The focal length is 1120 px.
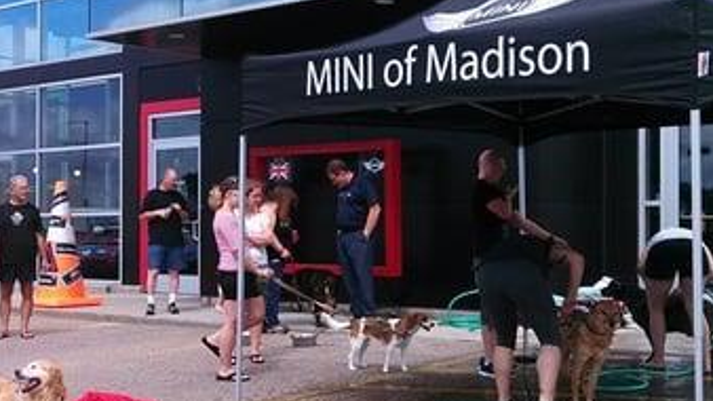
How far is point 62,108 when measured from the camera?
65.3 ft

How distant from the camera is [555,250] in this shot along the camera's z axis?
7.95 metres

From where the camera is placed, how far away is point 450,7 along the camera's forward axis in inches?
288

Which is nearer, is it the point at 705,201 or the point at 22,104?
the point at 705,201

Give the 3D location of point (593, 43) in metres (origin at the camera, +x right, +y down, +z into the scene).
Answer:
(1.20, -0.80, 5.87)

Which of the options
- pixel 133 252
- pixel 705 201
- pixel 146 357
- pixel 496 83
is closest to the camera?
pixel 496 83

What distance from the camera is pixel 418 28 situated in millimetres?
6931

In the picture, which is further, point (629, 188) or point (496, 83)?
point (629, 188)

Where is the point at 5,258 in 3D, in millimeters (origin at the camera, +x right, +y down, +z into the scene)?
(-3817, 628, 11931)

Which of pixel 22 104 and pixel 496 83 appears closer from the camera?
pixel 496 83

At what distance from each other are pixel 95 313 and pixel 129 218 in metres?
3.88

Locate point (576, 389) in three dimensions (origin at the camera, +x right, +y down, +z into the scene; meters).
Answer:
(1.48, 1.28, 7.70)

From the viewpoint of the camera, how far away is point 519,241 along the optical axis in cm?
736

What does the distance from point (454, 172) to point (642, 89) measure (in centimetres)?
842

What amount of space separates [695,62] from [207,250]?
11851mm

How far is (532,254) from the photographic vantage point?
7.34 meters

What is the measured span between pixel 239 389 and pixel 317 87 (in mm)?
2100

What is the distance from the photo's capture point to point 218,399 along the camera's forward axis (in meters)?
8.46

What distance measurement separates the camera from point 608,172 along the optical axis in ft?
46.4

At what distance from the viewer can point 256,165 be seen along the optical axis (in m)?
15.9

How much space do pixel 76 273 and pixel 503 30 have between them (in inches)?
434

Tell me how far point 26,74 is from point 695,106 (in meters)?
16.9

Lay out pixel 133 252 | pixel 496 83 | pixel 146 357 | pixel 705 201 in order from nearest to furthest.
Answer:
pixel 496 83 → pixel 146 357 → pixel 705 201 → pixel 133 252
